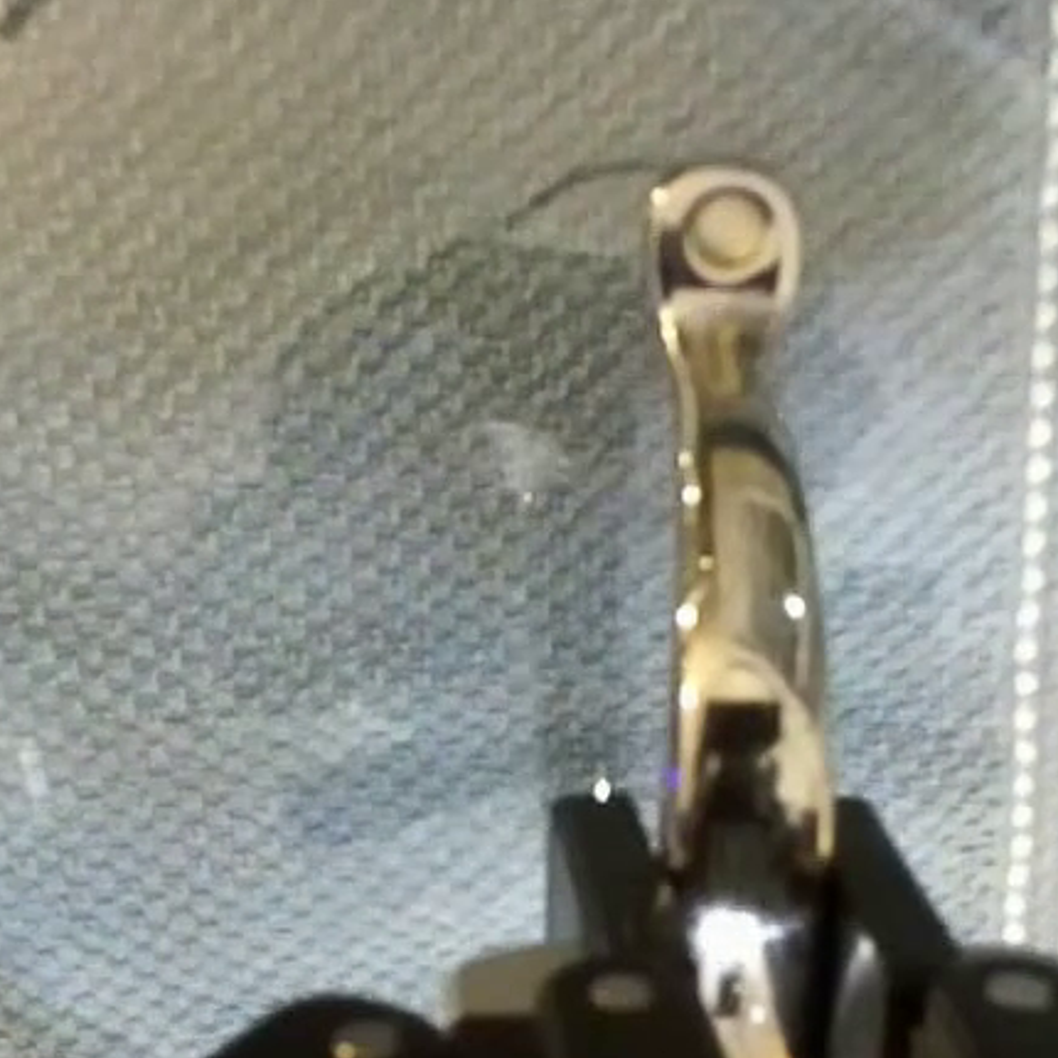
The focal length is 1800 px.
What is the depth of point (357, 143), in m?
0.244
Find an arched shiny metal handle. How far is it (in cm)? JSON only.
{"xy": [746, 714], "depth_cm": 16.3}
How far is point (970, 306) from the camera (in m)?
0.257
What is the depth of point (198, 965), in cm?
29.0
